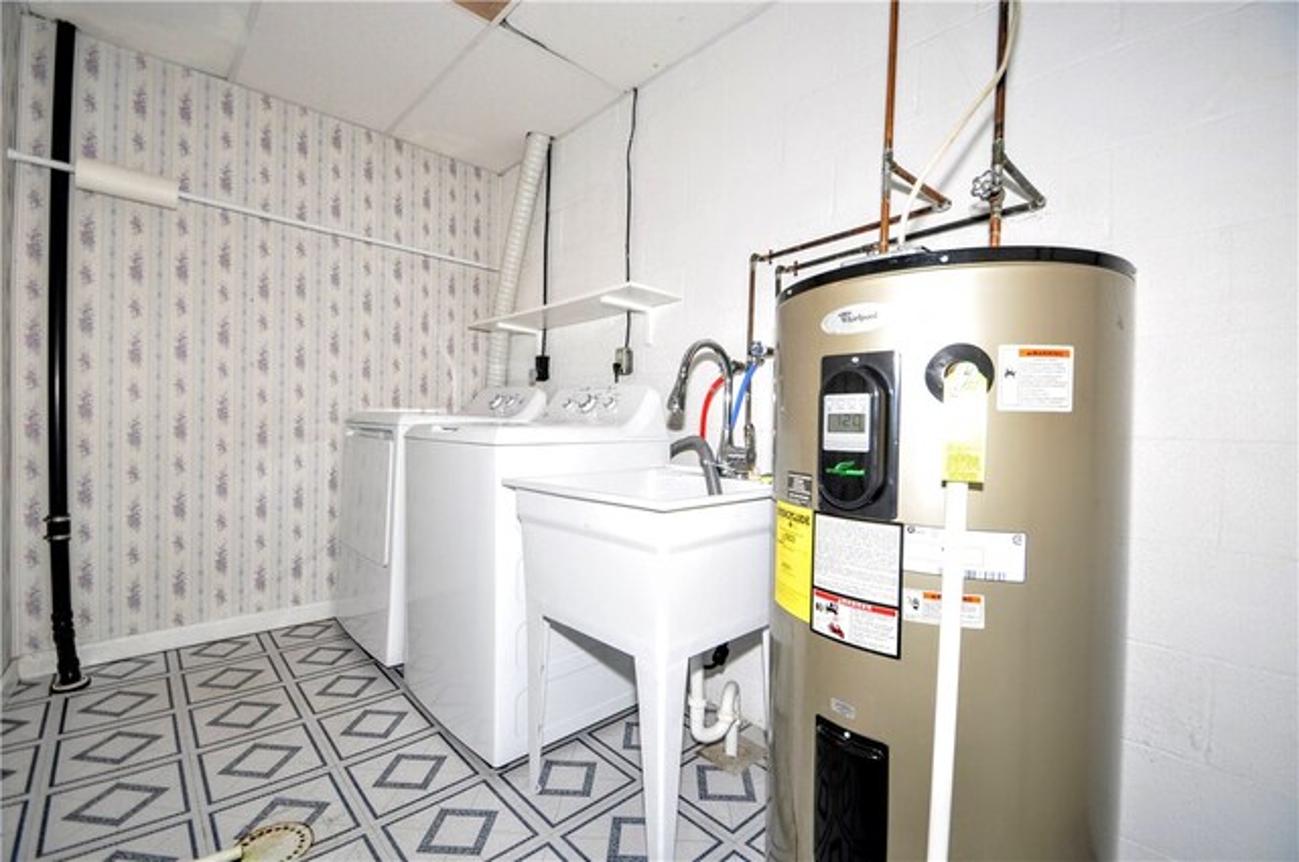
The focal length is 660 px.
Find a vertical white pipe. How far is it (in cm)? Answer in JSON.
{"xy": [948, 670], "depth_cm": 107.9}
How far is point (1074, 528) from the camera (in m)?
1.124
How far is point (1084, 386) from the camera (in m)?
1.120
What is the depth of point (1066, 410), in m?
1.111
